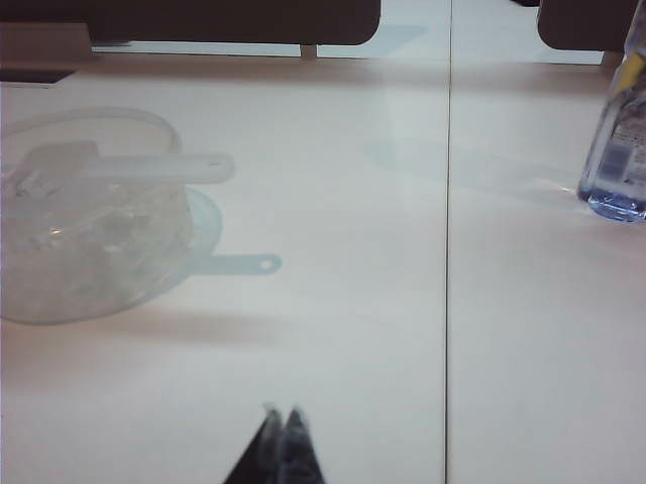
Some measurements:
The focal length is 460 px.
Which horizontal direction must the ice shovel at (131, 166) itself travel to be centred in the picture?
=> Right.
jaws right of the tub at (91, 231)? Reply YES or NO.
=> YES.
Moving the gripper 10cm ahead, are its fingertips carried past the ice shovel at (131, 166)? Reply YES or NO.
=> NO.
